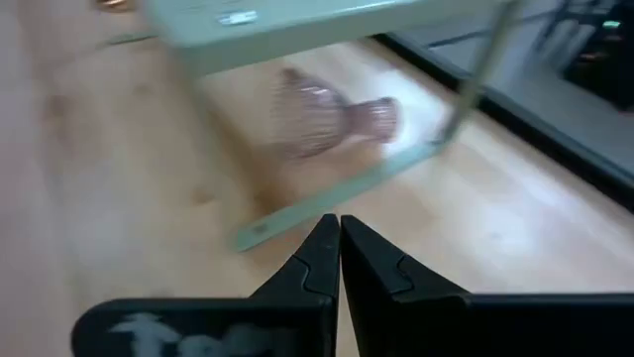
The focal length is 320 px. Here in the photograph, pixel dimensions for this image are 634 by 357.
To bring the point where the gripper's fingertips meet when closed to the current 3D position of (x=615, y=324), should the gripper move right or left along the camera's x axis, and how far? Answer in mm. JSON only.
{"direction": "right", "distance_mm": 22}

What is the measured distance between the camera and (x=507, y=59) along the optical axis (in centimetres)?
227.6

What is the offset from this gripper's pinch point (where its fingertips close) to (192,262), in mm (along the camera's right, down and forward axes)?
(-84, 33, 83)

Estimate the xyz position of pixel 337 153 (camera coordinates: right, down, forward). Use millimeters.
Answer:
(18, -19, 267)

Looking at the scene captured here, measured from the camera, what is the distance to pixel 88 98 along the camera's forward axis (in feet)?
0.929

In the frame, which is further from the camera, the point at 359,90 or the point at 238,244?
the point at 359,90

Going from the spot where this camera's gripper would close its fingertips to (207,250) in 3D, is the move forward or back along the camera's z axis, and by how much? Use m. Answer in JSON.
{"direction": "forward", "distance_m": 0.090}

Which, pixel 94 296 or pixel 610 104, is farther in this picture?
pixel 610 104

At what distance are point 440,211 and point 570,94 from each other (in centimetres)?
240.0

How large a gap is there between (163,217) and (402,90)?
25.7cm

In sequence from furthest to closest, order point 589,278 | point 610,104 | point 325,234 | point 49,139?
point 610,104, point 49,139, point 589,278, point 325,234

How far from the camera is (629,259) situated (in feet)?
0.734

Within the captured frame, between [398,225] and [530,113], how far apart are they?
19.2 cm

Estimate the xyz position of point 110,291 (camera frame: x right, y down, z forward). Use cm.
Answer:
(-11.3, 6.4, 17.6)

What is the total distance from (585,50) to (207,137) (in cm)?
263.8

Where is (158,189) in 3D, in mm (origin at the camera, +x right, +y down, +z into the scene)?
(-111, 10, 225)

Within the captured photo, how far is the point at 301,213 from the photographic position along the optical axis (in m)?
0.224

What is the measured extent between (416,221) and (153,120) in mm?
228

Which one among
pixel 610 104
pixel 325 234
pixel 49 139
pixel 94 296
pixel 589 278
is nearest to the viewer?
pixel 325 234

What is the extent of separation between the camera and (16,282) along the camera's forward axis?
0.175 metres

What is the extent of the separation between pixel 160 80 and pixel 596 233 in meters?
0.390

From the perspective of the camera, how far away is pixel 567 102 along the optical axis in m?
1.951

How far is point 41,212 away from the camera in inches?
8.04

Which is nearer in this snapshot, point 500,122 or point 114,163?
point 114,163

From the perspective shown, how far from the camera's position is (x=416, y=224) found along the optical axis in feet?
0.744

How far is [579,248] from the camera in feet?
0.743

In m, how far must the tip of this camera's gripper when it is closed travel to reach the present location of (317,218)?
0.114
